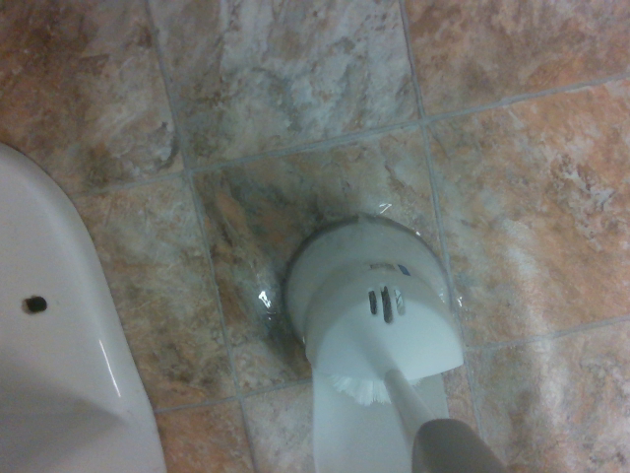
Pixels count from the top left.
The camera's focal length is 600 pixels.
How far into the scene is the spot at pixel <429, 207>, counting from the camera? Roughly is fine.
479 millimeters
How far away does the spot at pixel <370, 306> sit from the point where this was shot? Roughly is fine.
333 millimeters
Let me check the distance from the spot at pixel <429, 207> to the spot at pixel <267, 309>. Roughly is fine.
157 millimeters
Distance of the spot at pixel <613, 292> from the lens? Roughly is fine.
488 millimeters
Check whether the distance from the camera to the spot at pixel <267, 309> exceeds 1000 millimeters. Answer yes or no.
no
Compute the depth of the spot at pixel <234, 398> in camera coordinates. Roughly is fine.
505 millimeters
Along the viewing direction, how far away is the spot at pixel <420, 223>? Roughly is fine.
482 millimeters
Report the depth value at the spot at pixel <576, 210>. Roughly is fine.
477 millimeters
